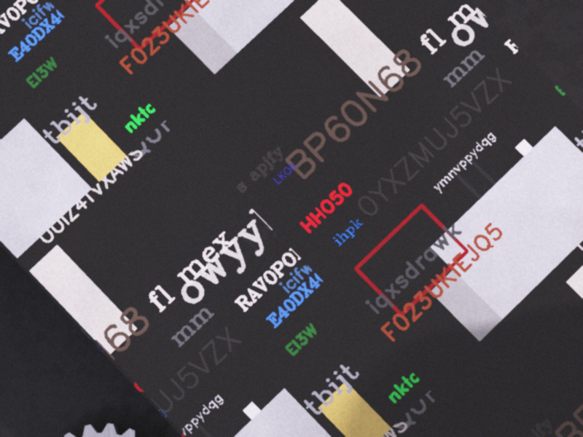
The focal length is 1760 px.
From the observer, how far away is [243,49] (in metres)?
0.560

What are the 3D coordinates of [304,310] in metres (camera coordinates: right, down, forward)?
(0.004, 0.028, 0.545)

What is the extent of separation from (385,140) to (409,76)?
0.022 metres

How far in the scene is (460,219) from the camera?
549mm

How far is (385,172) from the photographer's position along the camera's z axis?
552 millimetres

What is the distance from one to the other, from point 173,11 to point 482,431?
16.4 centimetres

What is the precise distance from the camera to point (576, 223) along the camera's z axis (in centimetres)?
54.9

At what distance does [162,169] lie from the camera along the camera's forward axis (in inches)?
21.77

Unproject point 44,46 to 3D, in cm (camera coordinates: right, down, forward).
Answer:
(-7.8, -5.4, 56.0)

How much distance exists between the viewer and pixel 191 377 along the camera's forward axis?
541 millimetres

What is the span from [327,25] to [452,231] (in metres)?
0.077

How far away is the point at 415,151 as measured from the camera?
553 mm

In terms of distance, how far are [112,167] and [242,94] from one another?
1.85 inches

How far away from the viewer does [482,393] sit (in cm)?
54.0

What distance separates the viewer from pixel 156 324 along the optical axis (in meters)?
0.544

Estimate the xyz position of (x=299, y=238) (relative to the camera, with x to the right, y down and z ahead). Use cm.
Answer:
(0.3, 0.6, 54.9)

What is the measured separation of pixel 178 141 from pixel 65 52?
46mm

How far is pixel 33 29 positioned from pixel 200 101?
58mm
